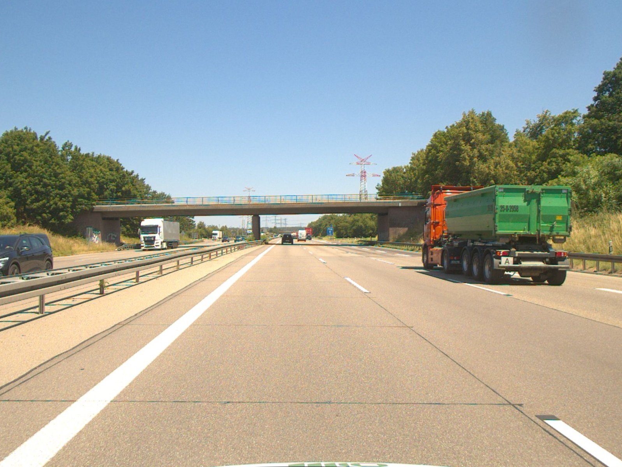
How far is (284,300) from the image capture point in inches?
578

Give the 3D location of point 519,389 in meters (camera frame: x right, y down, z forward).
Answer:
(2.09, 1.49, 6.32)

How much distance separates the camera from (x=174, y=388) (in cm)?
630

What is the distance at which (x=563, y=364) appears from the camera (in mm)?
7646

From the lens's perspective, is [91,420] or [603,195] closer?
[91,420]

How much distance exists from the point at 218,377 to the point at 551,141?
73.5m

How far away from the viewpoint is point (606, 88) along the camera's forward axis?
73.0 meters

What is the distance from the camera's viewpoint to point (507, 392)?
6.25 meters

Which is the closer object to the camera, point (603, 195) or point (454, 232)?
point (454, 232)

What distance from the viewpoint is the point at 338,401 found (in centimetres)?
589

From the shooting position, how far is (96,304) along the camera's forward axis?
547 inches

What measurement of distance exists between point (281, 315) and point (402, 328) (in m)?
2.57

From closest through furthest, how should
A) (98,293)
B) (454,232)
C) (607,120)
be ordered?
(98,293), (454,232), (607,120)

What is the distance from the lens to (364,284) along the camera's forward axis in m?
19.6

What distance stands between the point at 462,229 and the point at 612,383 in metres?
18.7

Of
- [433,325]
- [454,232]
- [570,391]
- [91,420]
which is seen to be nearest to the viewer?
[91,420]

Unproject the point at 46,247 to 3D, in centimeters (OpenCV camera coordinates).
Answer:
(-904, 46, 2139)

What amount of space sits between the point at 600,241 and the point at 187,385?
31900 millimetres

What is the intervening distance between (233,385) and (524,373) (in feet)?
10.7

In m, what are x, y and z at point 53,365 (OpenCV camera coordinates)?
(-3.03, 1.48, 7.35)

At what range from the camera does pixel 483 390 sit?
6321mm

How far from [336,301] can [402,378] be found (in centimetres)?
769
